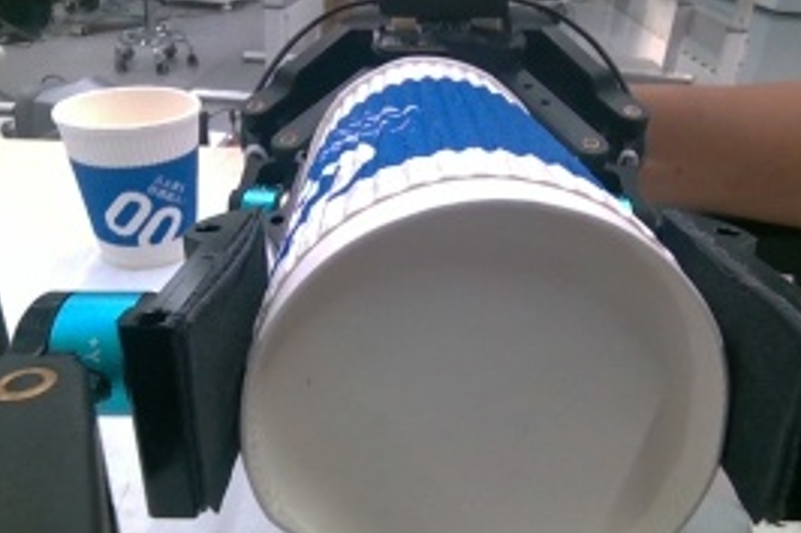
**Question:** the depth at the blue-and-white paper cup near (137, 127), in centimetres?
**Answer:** 34.2 centimetres.

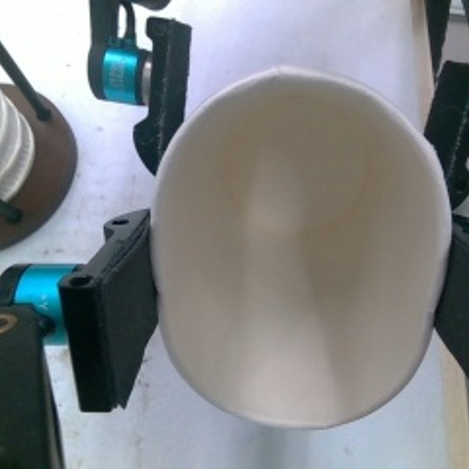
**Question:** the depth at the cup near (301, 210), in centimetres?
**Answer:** 12.3 centimetres.

